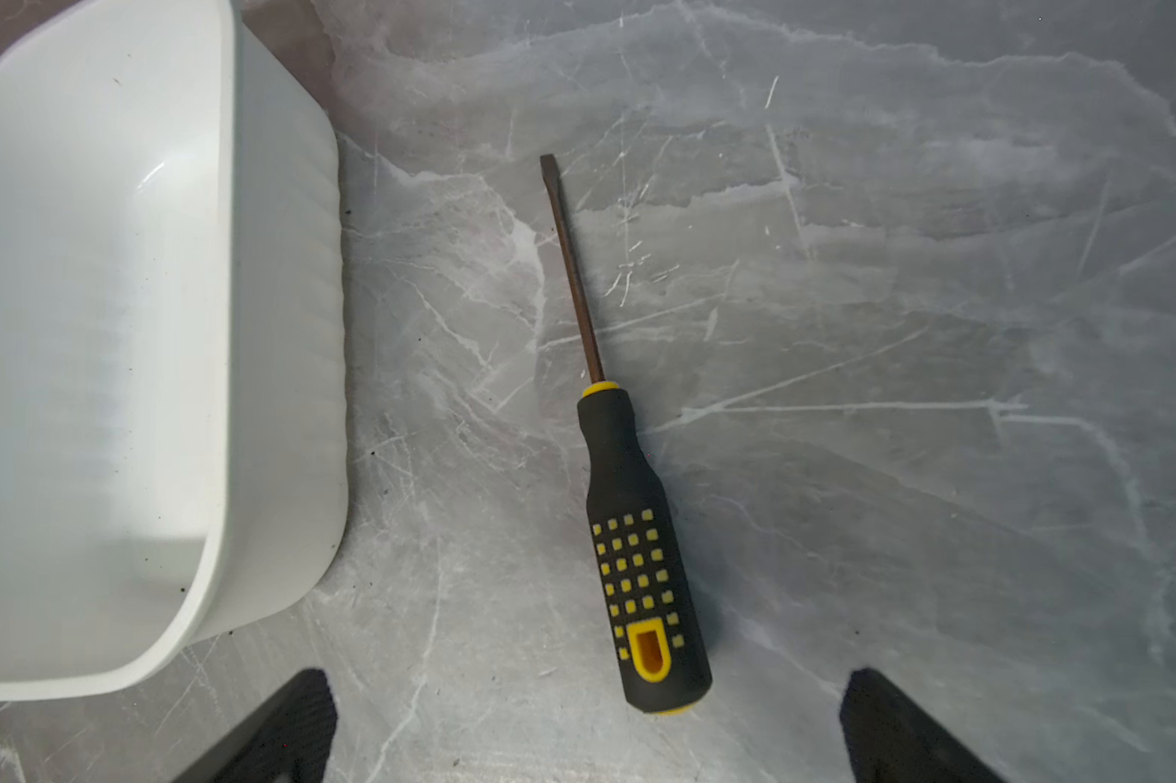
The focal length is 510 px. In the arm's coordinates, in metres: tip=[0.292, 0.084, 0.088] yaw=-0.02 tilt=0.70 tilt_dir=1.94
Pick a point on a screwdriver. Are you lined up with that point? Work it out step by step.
Screwdriver: pixel (664, 666)
Going straight down, the gripper lands at: (648, 629)
Error right in the picture ~ 0.004 m
Error up in the picture ~ -0.009 m
Picture right, in the arm's axes = (cos(yaw), sin(yaw)) = (cos(-0.02), sin(-0.02)) = (1.000, -0.020)
Picture up, in the arm's axes = (-sin(yaw), cos(yaw)) = (0.020, 1.000)
Move = error right * picture right + error up * picture up = 0.004 * (1.000, -0.020) + (-0.009) * (0.020, 1.000) = (0.004, -0.009) m
New position = tip + move = (0.292, 0.084) + (0.004, -0.009) = (0.296, 0.075) m
Length of the move = sqrt(0.004**2 + (-0.009)**2) = 0.010 m
Lined up (within 0.02 m)? 0.010 < 0.02, so yes
